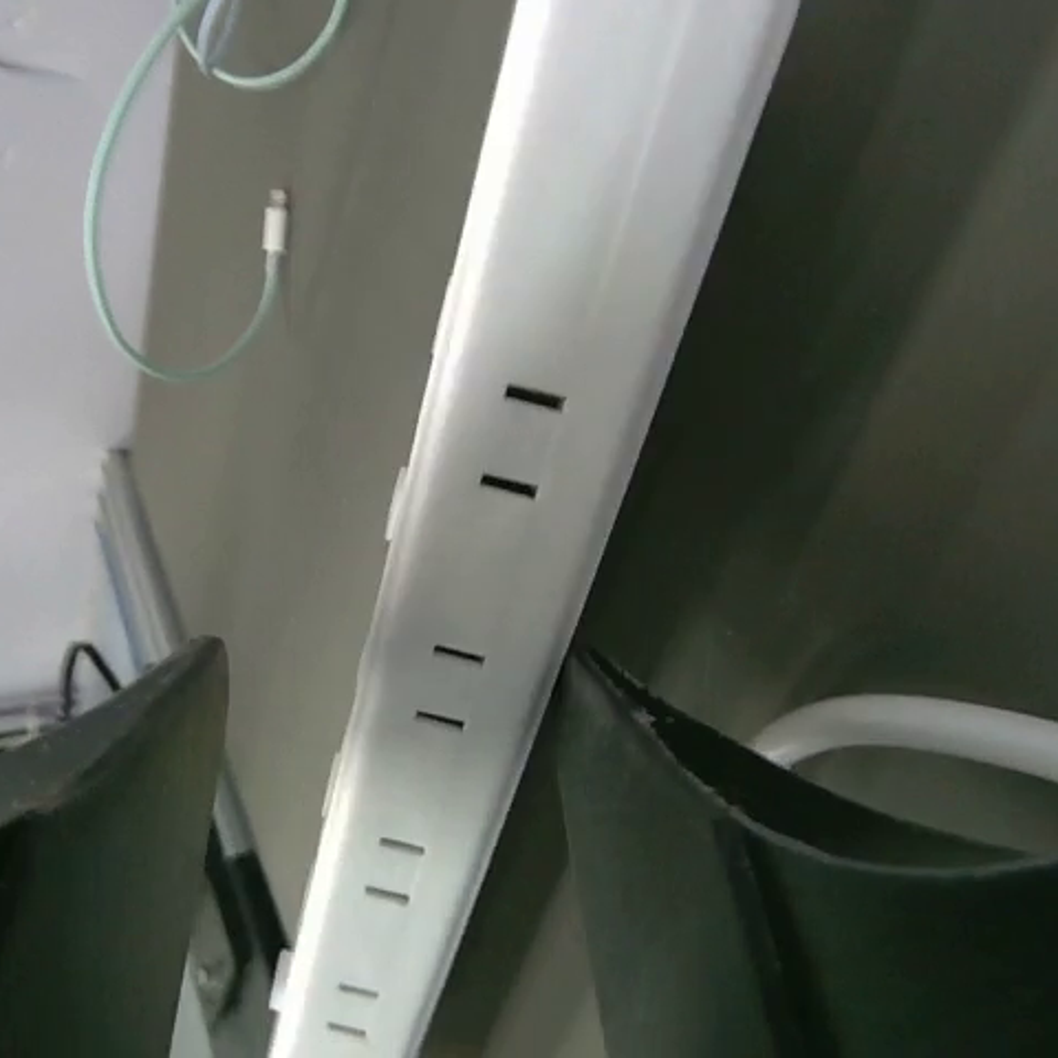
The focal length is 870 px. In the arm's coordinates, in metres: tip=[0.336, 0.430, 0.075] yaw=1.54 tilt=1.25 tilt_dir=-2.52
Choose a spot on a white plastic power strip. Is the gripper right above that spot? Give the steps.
White plastic power strip: at (627, 104)
Where the gripper would land: (634, 634)
Offset right in the picture ≈ 0.056 m
Offset up in the picture ≈ 0.071 m
Picture right, in the arm's axes = (cos(yaw), sin(yaw)) = (cos(1.54), sin(1.54)) = (0.031, 1.000)
Picture up, in the arm's axes = (-sin(yaw), cos(yaw)) = (-1.000, 0.031)
Move = offset right × picture right + offset up × picture up = 0.056 × (0.031, 1.000) + 0.071 × (-1.000, 0.031) = (-0.069, 0.058) m
New position = tip + move = (0.336, 0.430) + (-0.069, 0.058) = (0.267, 0.488) m
Length of the move = √((-0.069)² + 0.058²) = 0.090 m
Lined up (within 0.02 m)? 0.090 ≥ 0.02, so no
